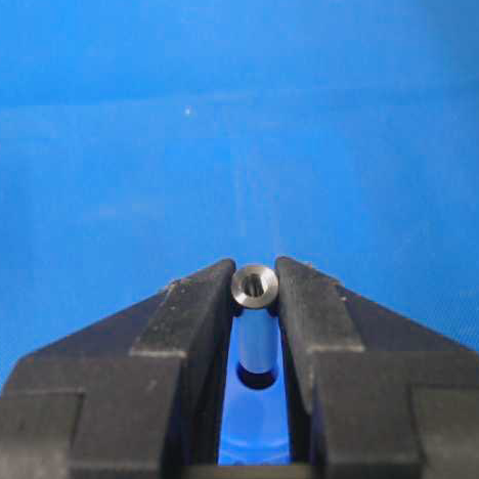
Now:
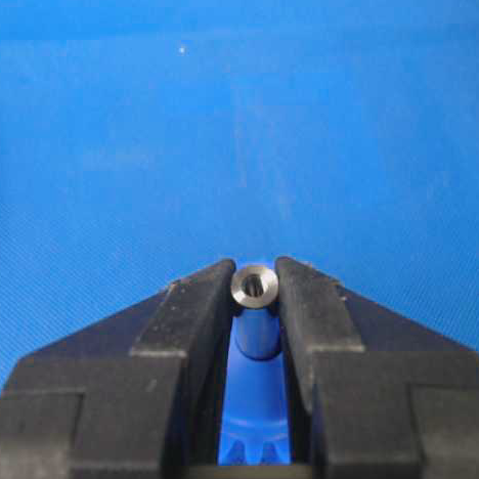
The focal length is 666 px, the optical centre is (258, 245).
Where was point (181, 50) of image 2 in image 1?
[187, 112]
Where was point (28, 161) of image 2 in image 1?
[50, 213]
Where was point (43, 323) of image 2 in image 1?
hidden
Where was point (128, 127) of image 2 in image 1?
[140, 182]
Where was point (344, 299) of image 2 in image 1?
on the gripper
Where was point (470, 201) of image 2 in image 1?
[447, 246]
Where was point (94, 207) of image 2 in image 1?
[109, 254]
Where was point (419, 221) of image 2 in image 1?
[400, 265]
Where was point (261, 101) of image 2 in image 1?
[259, 157]
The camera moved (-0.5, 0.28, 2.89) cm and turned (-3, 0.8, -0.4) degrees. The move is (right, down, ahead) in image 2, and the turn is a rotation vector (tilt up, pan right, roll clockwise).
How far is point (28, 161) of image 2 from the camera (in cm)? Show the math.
Match in image 1: (50, 213)
Lens distortion: small
With the camera's turn undone = (50, 213) rotated by (3, -0.8, 0.4) degrees = (39, 176)
Parallax in y = 176 - 161 = 15 px
Pixels from centre = 176 - 245 = -69 px
Depth = (focal length * move down - pixels from centre * move ahead) / parallax = (666 * 0.28 - (-69) * 2.89) / 15 = (186.48 - (-199.41)) / 15 = 385.89 / 15 = 25.7 cm
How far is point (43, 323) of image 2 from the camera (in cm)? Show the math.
Match in image 1: hidden, so can't triangulate
Depth by eye: about 22.6 cm
